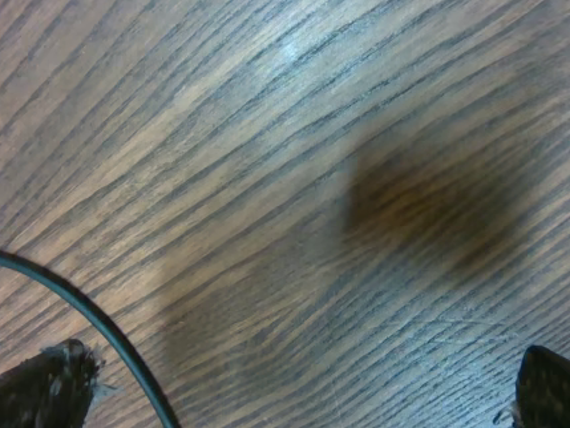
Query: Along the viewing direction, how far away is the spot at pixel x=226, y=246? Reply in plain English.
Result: I'd say 13.6 cm.
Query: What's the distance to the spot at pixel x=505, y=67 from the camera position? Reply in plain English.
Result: Looks like 11.2 cm.
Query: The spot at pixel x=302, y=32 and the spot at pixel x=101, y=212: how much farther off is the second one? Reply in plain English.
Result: 2.1 cm.
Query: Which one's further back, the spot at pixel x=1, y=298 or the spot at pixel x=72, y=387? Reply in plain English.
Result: The spot at pixel x=1, y=298, I'd say.
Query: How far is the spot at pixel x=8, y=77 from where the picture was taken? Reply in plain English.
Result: Depth: 13.9 cm.
